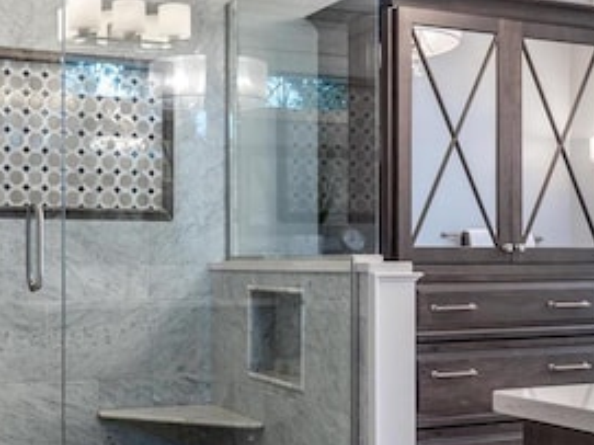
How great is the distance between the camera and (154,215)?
3.49 meters

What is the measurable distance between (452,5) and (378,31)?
477 millimetres

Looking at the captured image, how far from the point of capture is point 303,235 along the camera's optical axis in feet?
10.6

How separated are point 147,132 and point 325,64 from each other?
2.41 feet

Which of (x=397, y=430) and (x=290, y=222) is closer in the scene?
(x=397, y=430)

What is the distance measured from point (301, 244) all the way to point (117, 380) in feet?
2.91

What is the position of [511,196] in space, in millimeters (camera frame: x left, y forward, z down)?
(-808, 3582, -97)

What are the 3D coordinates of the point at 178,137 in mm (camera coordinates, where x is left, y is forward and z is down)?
(465, 3530, -334)

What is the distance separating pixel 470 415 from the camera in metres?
3.42

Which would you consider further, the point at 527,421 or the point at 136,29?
the point at 136,29

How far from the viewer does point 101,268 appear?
340 cm

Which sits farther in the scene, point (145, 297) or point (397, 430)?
point (145, 297)

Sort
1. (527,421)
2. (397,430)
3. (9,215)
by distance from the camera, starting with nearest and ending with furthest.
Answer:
1. (527,421)
2. (397,430)
3. (9,215)

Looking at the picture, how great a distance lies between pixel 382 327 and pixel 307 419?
0.45 m

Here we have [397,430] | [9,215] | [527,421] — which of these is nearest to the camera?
[527,421]

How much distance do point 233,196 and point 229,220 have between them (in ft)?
0.32

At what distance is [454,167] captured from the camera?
351 centimetres

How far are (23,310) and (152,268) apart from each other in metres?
0.54

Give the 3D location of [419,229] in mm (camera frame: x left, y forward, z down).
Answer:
(-446, 3431, 26)

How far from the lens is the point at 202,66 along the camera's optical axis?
3551 mm

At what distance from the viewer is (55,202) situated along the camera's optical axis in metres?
3.26

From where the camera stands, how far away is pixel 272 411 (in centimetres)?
310

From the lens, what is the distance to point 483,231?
11.6 feet
